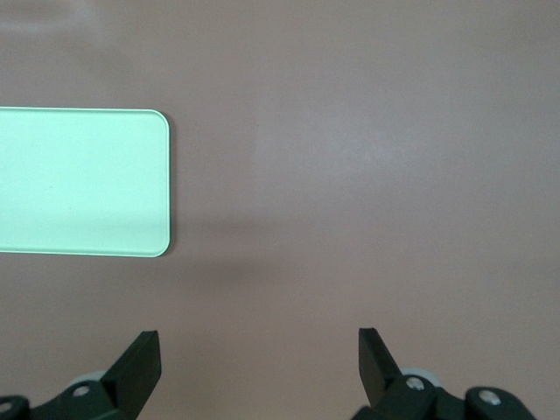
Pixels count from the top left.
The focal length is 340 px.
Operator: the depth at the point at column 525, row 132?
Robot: 0.581 m.
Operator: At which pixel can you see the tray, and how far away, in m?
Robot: column 83, row 183, 0.619 m
